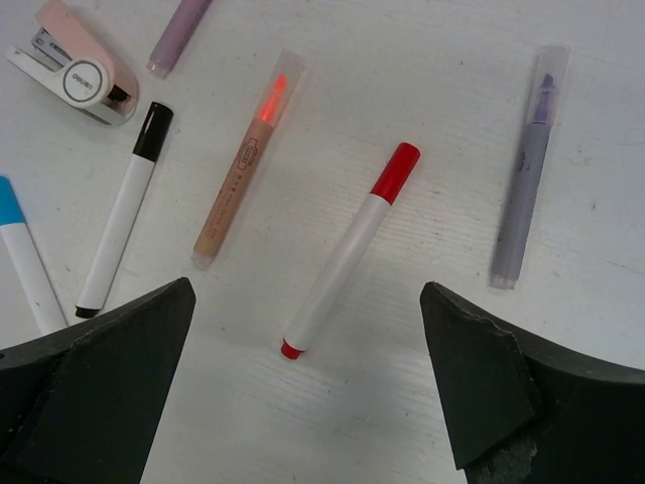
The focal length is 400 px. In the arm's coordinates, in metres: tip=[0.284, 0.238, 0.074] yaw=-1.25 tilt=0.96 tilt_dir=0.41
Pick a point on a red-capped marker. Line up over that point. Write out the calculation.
Red-capped marker: at (348, 253)
Going straight down, the gripper lands at: (322, 287)
Gap right in the picture ≈ 0.013 m
Gap up in the picture ≈ 0.018 m
Picture right, in the arm's axes = (cos(yaw), sin(yaw)) = (cos(-1.25), sin(-1.25)) = (0.315, -0.949)
Picture up, in the arm's axes = (-sin(yaw), cos(yaw)) = (0.949, 0.315)
Move = gap right · picture right + gap up · picture up = 0.013 · (0.315, -0.949) + 0.018 · (0.949, 0.315) = (0.021, -0.007) m
Goal = tip + move = (0.284, 0.238) + (0.021, -0.007) = (0.305, 0.231) m
Length of the move = √(0.021² + (-0.007)²) = 0.022 m
Lined up before moving (within 0.02 m)? 0.022 ≥ 0.02, so no
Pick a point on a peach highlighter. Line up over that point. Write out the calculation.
Peach highlighter: at (247, 162)
Going straight down, the gripper lands at: (322, 287)
Gap right in the picture ≈ -0.038 m
Gap up in the picture ≈ 0.063 m
Picture right, in the arm's axes = (cos(yaw), sin(yaw)) = (cos(-1.25), sin(-1.25)) = (0.315, -0.949)
Picture up, in the arm's axes = (-sin(yaw), cos(yaw)) = (0.949, 0.315)
Move = gap right · picture right + gap up · picture up = -0.038 · (0.315, -0.949) + 0.063 · (0.949, 0.315) = (0.048, 0.056) m
Goal = tip + move = (0.284, 0.238) + (0.048, 0.056) = (0.332, 0.294) m
Length of the move = √(0.048² + 0.056²) = 0.074 m
Lined up before moving (within 0.02 m)? 0.074 ≥ 0.02, so no
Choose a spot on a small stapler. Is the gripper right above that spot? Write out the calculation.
Small stapler: at (76, 66)
Going straight down, the gripper lands at: (322, 287)
Gap right in the picture ≈ -0.122 m
Gap up in the picture ≈ 0.109 m
Picture right, in the arm's axes = (cos(yaw), sin(yaw)) = (cos(-1.25), sin(-1.25)) = (0.315, -0.949)
Picture up, in the arm's axes = (-sin(yaw), cos(yaw)) = (0.949, 0.315)
Move = gap right · picture right + gap up · picture up = -0.122 · (0.315, -0.949) + 0.109 · (0.949, 0.315) = (0.065, 0.150) m
Goal = tip + move = (0.284, 0.238) + (0.065, 0.150) = (0.349, 0.388) m
Length of the move = √(0.065² + 0.150²) = 0.163 m
Lined up (within 0.02 m)? 0.163 ≥ 0.02, so no
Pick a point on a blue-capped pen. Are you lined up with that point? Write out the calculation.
Blue-capped pen: at (22, 253)
Going straight down, the gripper lands at: (322, 287)
Gap right in the picture ≈ -0.167 m
Gap up in the picture ≈ 0.017 m
Picture right, in the arm's axes = (cos(yaw), sin(yaw)) = (cos(-1.25), sin(-1.25)) = (0.315, -0.949)
Picture up, in the arm's axes = (-sin(yaw), cos(yaw)) = (0.949, 0.315)
Move = gap right · picture right + gap up · picture up = -0.167 · (0.315, -0.949) + 0.017 · (0.949, 0.315) = (-0.036, 0.164) m
Goal = tip + move = (0.284, 0.238) + (-0.036, 0.164) = (0.248, 0.402) m
Length of the move = √((-0.036)² + 0.164²) = 0.168 m
Lined up (within 0.02 m)? 0.168 ≥ 0.02, so no
